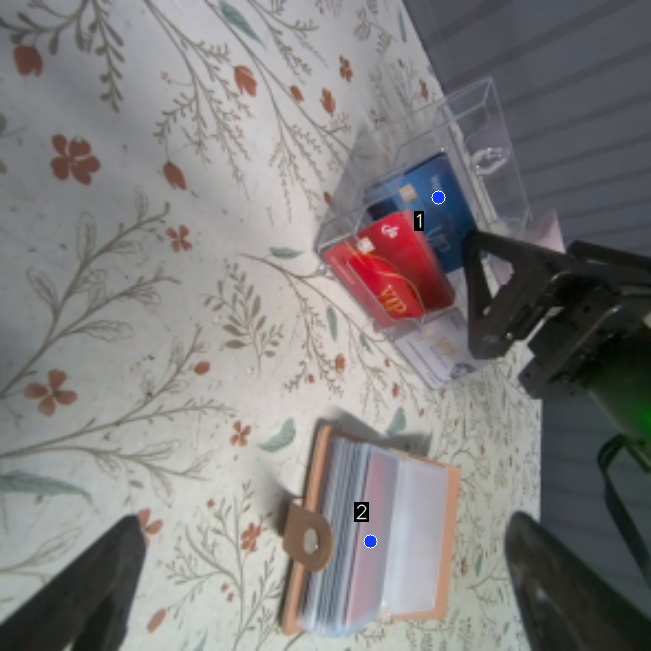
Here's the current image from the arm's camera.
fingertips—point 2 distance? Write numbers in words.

one hundred fifty-one millimetres

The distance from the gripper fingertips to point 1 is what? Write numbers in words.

one hundred ninety-two millimetres

